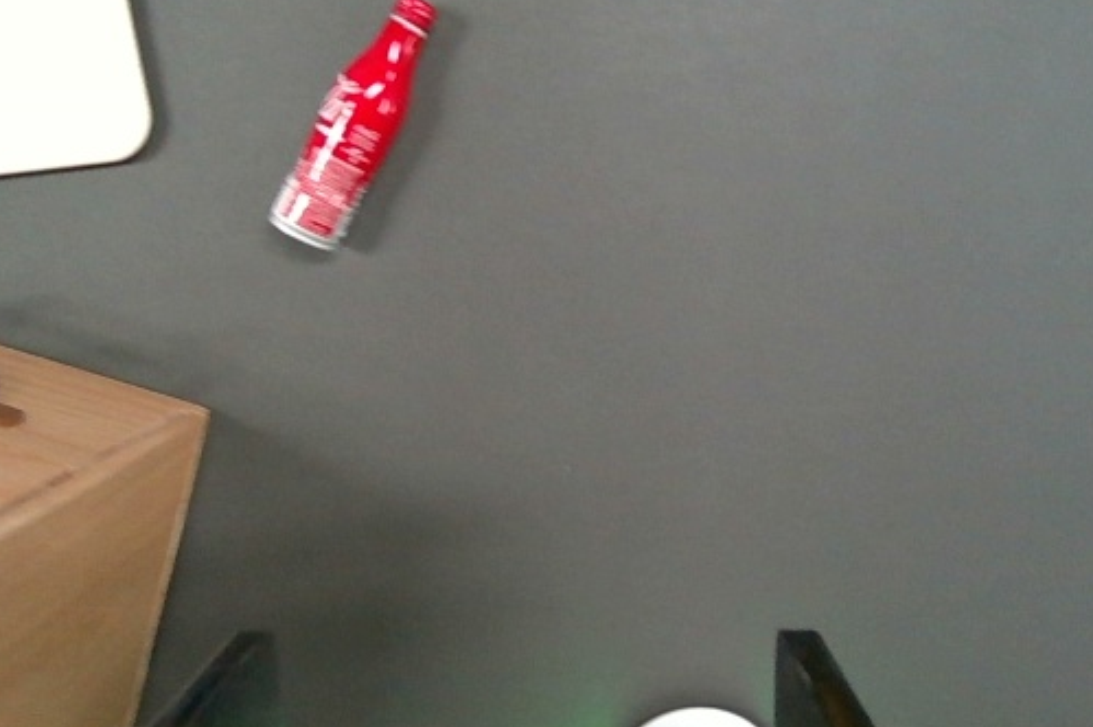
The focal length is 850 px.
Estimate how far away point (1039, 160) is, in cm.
64.7
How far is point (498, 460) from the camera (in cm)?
68.0
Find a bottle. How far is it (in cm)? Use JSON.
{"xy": [369, 99], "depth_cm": 58.9}
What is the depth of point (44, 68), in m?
0.612
